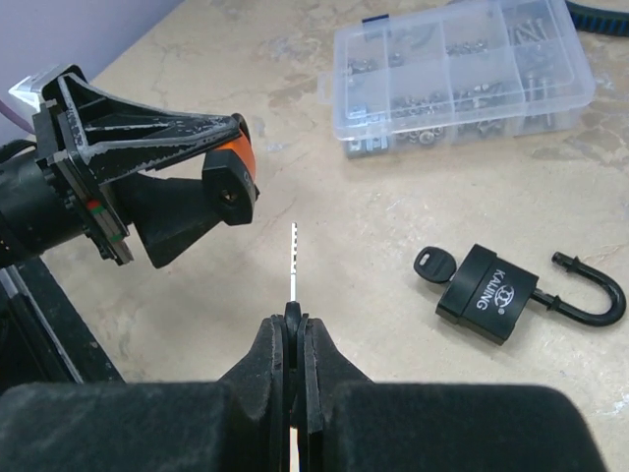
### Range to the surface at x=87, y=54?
22.8 inches

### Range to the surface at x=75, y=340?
15.2 inches

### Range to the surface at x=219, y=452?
1.2 inches

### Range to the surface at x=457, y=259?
13.0 inches

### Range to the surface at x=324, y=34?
19.4 inches

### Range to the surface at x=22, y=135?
22.7 inches

